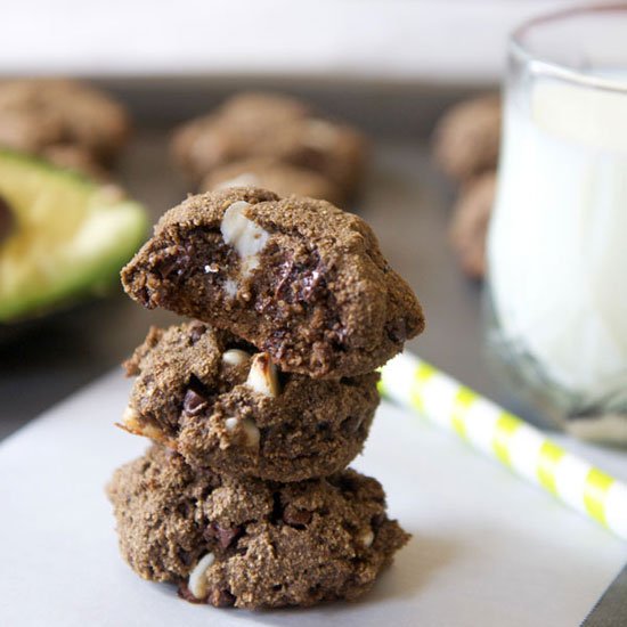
> Guess the length of the bottom cookie near column 251, row 532.
around 4.9 centimeters
> Guess the length of the chocolate cookie near column 279, row 279.
around 4.6 centimeters
> Guess the length of the blurred cookie in background near column 270, row 139.
around 5.7 centimeters
> The chocolate cookie near column 279, row 279 — depth?
around 27.1 centimeters
